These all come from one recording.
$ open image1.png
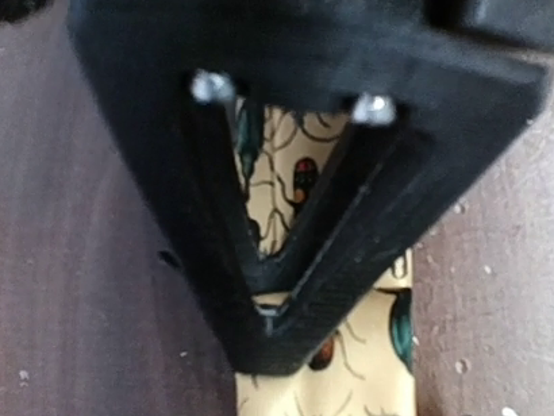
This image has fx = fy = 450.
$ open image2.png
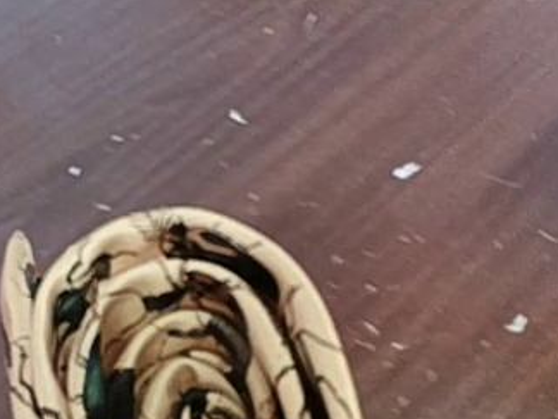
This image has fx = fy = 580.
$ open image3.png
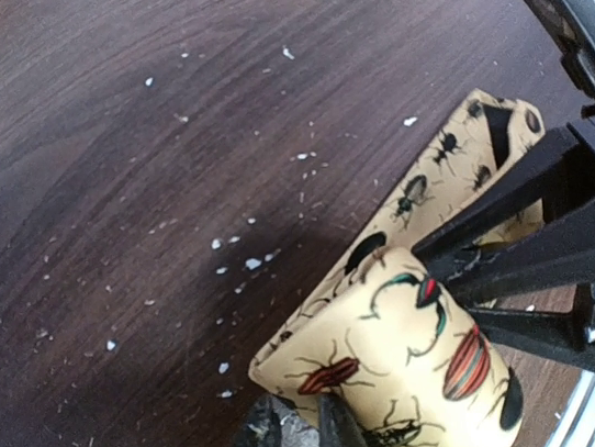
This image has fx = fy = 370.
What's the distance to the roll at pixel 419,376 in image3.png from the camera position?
7.5 cm.
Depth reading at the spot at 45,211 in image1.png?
16.2 cm.
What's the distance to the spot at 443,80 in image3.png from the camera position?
18.8 cm.
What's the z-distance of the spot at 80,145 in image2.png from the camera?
22.5 cm.
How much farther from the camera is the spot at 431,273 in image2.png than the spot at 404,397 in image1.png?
8.4 cm.
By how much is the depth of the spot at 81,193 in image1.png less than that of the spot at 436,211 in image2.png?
2.4 cm.
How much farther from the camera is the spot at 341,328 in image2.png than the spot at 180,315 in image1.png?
3.0 cm.
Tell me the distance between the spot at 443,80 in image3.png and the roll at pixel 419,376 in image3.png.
17.1 cm.
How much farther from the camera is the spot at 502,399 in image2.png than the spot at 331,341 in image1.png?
5.0 cm.
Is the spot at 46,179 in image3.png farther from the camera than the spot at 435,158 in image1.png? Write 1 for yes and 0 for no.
1
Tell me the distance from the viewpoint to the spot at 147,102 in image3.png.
14.2 cm.
